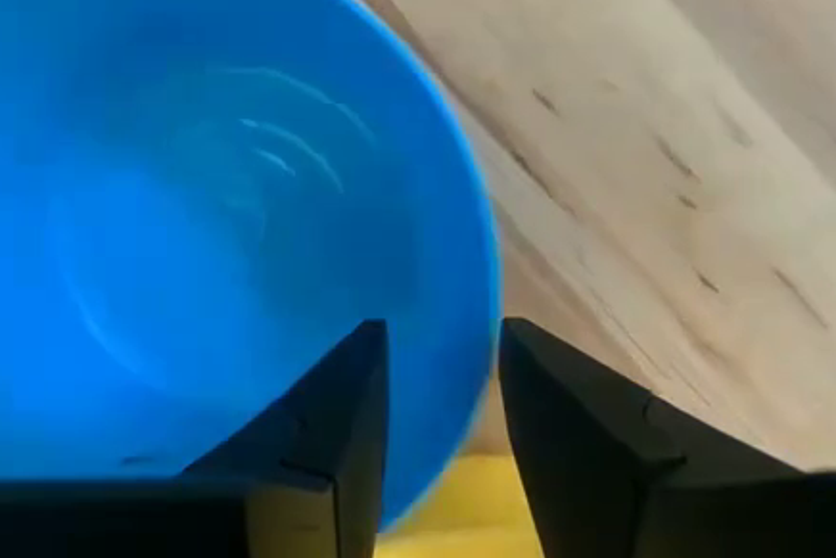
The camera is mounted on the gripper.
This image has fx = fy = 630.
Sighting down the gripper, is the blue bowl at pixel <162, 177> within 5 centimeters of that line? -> No
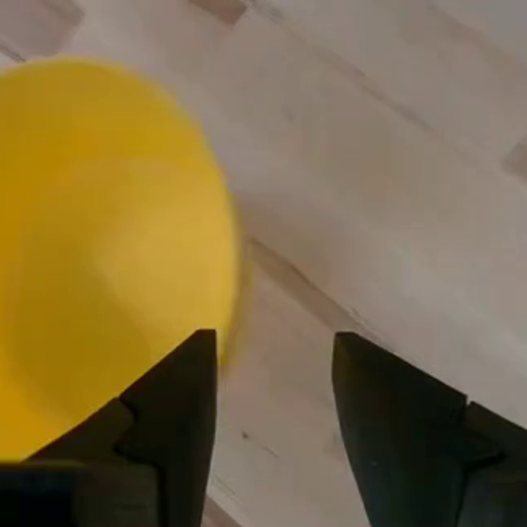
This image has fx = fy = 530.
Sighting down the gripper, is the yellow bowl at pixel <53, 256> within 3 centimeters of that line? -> No
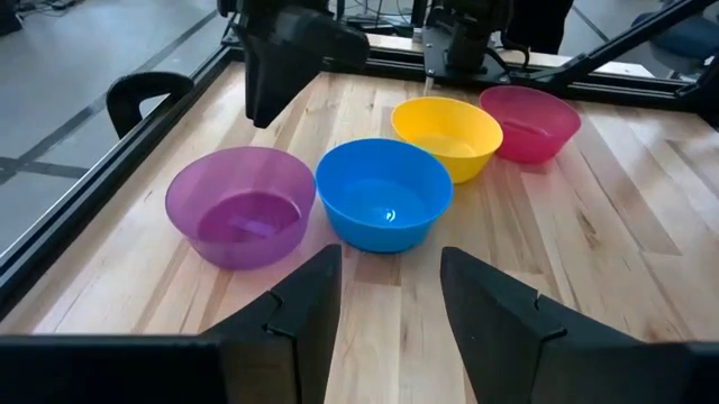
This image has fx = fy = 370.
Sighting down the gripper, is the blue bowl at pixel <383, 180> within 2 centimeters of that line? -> No
